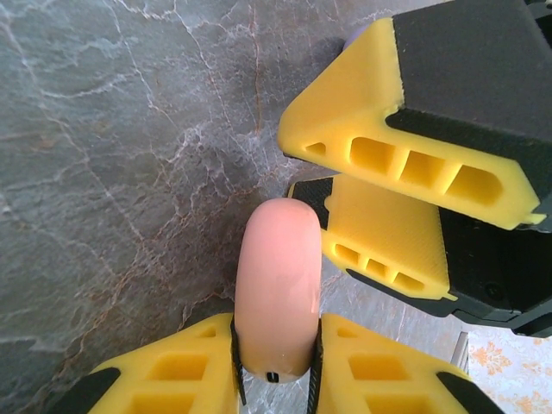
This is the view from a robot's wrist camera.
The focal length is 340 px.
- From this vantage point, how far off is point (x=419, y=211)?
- 12.5 centimeters from the camera.
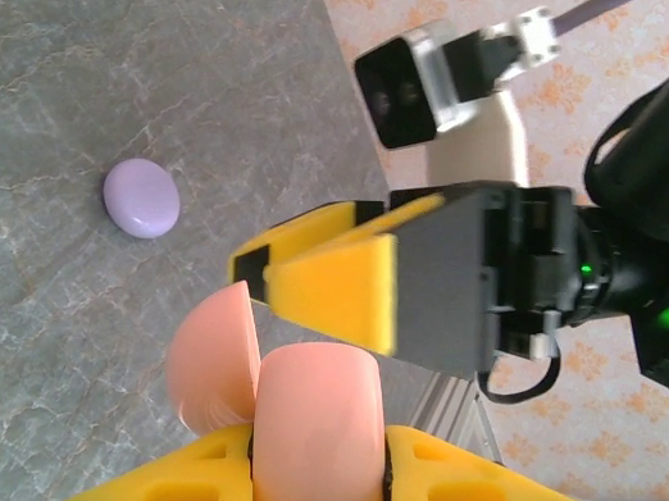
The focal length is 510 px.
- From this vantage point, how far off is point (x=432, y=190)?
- 20.4 centimeters from the camera.
